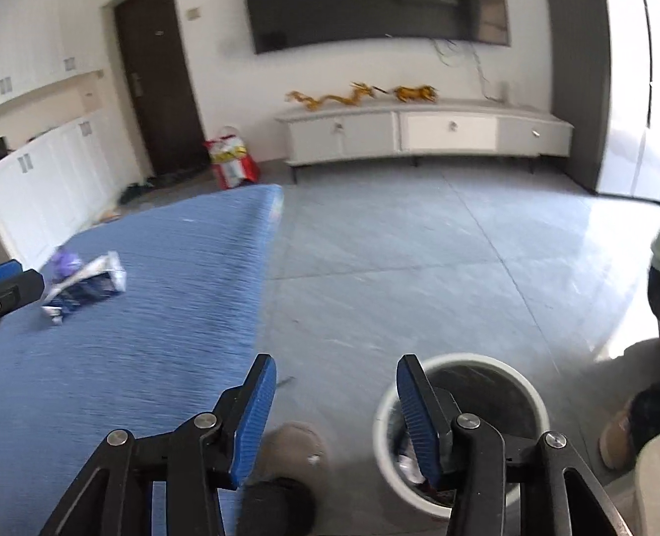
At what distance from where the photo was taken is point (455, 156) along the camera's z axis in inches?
71.32

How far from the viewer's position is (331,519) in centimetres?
43.5

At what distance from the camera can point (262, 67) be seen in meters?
1.556

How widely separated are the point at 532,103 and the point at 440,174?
96.8 cm

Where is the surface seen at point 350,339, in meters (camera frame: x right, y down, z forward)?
(0.053, 0.190, 0.800)

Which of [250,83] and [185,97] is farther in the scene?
[185,97]

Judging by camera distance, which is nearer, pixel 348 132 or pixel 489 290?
pixel 489 290

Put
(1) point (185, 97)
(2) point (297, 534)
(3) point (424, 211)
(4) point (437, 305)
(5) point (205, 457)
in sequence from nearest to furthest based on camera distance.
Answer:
(5) point (205, 457) < (2) point (297, 534) < (4) point (437, 305) < (3) point (424, 211) < (1) point (185, 97)

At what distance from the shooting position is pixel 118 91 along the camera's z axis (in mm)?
1977

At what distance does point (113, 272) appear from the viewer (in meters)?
0.312

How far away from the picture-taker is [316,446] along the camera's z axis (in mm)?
561

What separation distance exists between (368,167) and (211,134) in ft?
3.631

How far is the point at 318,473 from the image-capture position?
519mm

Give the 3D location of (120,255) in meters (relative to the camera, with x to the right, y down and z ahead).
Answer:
(-0.336, -0.024, 0.408)

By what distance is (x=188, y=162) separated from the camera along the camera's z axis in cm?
257.7

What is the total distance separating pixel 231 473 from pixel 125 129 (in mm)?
3147

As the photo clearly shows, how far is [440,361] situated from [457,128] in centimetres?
151.2
